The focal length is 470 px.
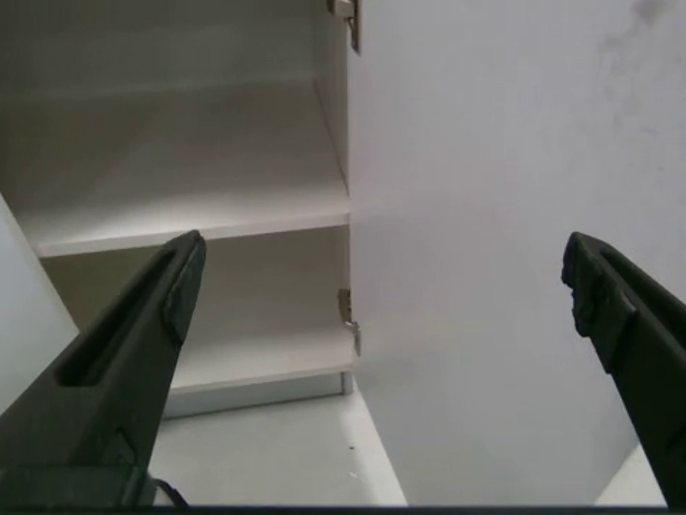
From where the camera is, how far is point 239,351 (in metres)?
0.745

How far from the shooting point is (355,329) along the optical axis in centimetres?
64.5

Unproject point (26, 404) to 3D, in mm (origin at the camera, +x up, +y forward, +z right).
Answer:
(-23, 72, -49)

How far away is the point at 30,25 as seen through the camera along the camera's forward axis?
744 mm

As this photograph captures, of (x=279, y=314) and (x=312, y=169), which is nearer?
(x=312, y=169)

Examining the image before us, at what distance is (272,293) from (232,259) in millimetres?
117

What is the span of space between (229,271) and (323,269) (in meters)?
0.173

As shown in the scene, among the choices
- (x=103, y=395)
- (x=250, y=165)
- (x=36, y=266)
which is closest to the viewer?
(x=103, y=395)

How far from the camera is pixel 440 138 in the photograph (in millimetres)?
299

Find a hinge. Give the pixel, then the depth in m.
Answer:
(346,309), 0.679 m

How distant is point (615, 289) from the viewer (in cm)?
9.7

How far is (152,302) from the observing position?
0.316ft

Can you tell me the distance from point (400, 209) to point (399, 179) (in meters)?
0.026

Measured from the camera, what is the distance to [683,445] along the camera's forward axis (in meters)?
0.075

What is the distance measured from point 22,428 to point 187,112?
0.795 metres

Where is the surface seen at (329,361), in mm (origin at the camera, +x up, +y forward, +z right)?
(-161, 724, -23)

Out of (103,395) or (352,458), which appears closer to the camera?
(103,395)

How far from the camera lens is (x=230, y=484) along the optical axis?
71.7 centimetres
